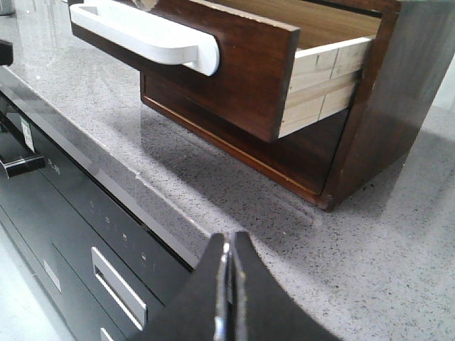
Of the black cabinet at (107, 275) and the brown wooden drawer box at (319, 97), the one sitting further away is the black cabinet.
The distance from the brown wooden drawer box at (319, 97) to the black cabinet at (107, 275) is 51.7 cm.
